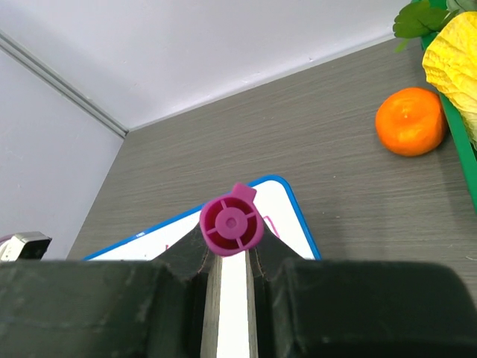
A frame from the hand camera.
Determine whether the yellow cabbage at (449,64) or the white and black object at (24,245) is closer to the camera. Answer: yellow cabbage
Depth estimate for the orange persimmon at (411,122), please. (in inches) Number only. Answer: 13.2
